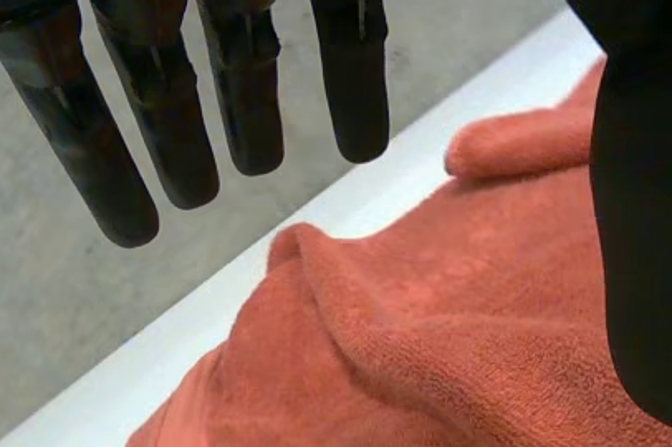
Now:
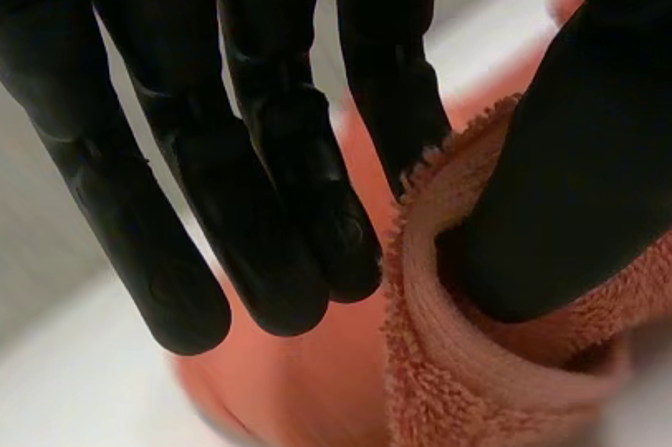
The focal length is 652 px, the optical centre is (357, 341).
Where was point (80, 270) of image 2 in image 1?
[40, 396]
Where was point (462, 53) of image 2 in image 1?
[387, 184]
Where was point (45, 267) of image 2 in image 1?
[4, 390]
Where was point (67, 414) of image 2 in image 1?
out of view
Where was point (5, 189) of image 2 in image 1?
out of view
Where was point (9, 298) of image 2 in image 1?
out of view
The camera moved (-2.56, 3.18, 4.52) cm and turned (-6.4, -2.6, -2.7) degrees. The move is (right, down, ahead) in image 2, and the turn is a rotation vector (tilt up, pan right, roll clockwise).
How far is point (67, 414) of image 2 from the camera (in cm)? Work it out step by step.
Match in image 1: out of view, so can't triangulate
Depth ≈ 38.9 cm
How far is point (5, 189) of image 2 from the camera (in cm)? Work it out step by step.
Match in image 1: out of view, so can't triangulate
Depth ≈ 60.6 cm
